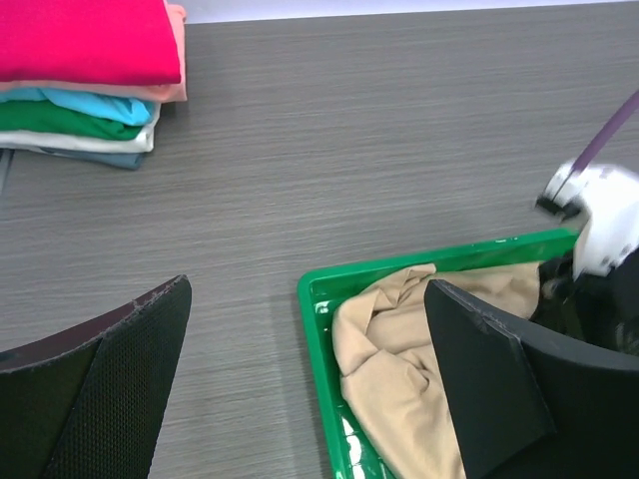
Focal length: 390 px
1. depth from camera for the spot at (622, 439)
[metres]
0.060 m.
2. Range to the spot at (67, 67) in metres?
0.378 m.
3. Give me the depth of the spot at (469, 269). [metres]
0.425 m.
